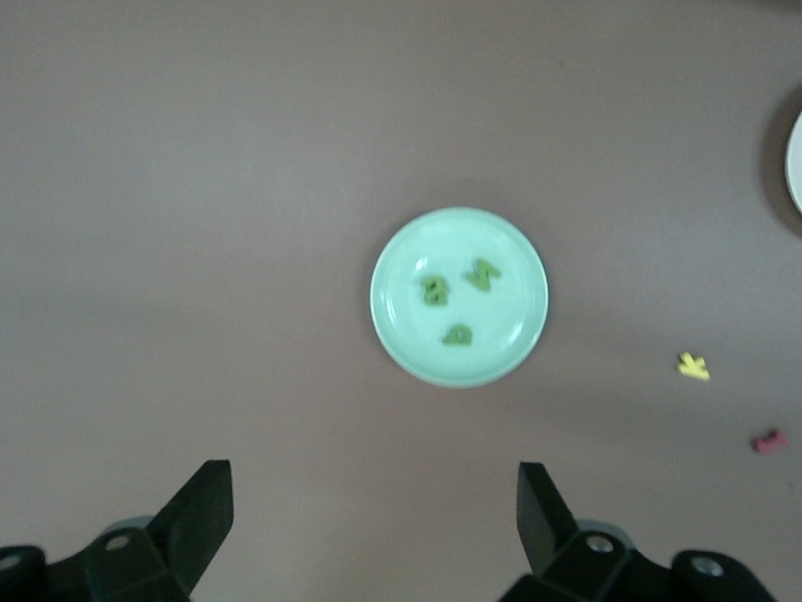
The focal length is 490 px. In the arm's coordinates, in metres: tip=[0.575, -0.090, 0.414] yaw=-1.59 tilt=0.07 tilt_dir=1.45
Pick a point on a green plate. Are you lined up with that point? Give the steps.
Green plate: pixel (397, 332)
Spot straight below the gripper: (420, 330)
Gap right in the image ≈ -0.026 m
Gap up in the image ≈ -0.001 m
Image right, in the arm's axes = (cos(yaw), sin(yaw)) = (cos(-1.59), sin(-1.59)) = (-0.019, -1.000)
Image up, in the arm's axes = (-sin(yaw), cos(yaw)) = (1.000, -0.019)
Move = gap right · image right + gap up · image up = -0.026 · (-0.019, -1.000) + (-0.001) · (1.000, -0.019) = (-0.001, 0.026) m
Goal = tip + move = (0.575, -0.090) + (-0.001, 0.026) = (0.574, -0.064) m
Distance to move = √((-0.001)² + 0.026²) = 0.026 m
Lined up (within 0.02 m)? 0.026 ≥ 0.02, so no
